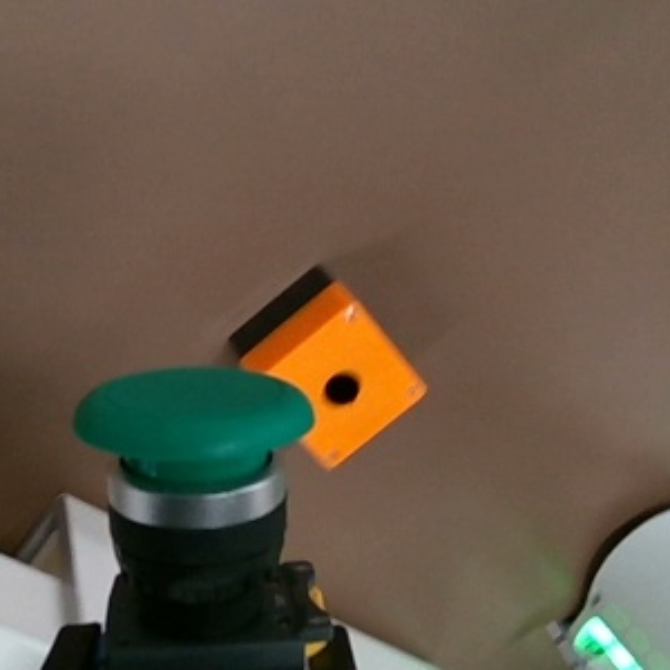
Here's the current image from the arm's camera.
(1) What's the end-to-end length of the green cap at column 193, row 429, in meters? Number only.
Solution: 0.037
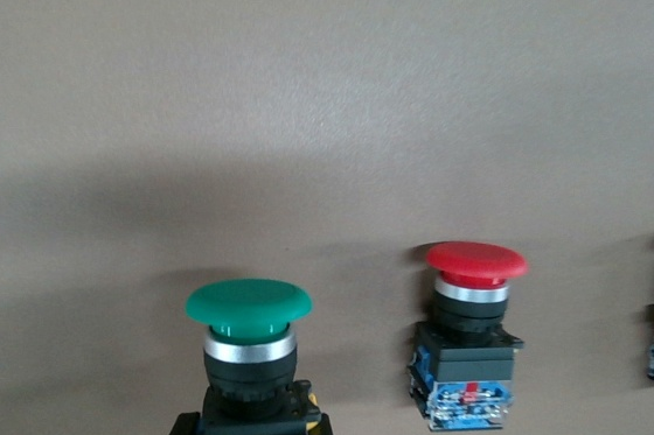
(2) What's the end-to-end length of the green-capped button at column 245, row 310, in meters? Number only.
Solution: 0.037
